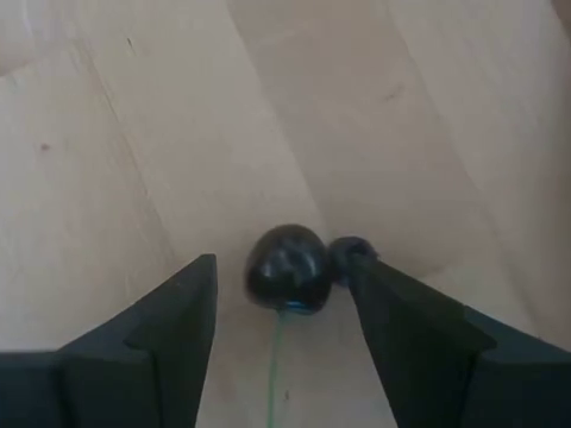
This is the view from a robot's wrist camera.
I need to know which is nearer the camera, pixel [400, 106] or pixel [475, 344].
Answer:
pixel [475, 344]
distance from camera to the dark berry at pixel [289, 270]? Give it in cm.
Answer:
about 10.1cm
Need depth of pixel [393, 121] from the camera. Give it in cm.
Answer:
about 11.9cm
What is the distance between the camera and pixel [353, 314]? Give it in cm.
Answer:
about 11.5cm
